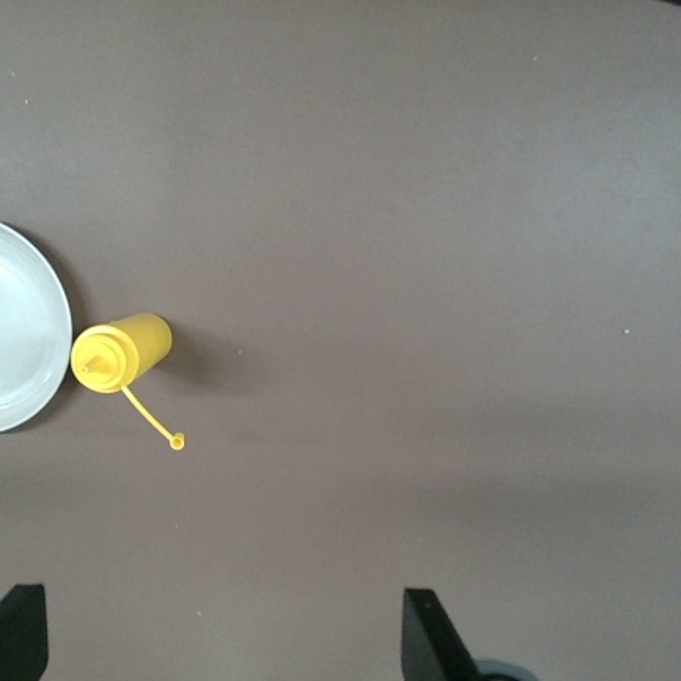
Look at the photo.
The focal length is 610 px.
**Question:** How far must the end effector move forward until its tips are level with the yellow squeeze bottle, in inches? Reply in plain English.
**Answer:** 10.0 inches ahead.

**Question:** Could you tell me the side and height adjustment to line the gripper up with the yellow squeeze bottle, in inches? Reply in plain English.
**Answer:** I'd say 3.6 inches to the left and 1.9 inches up.

